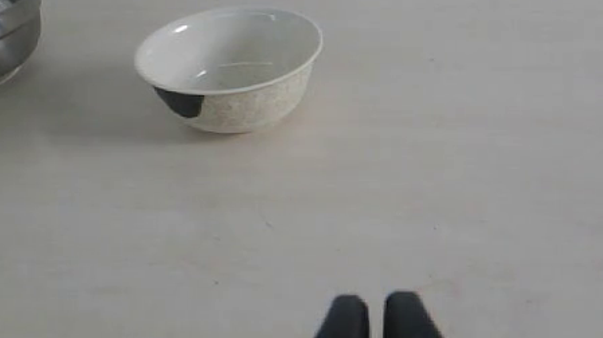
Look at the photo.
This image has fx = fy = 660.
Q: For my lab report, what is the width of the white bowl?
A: approximately 4.4 inches
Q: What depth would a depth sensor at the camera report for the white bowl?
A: approximately 19.8 inches
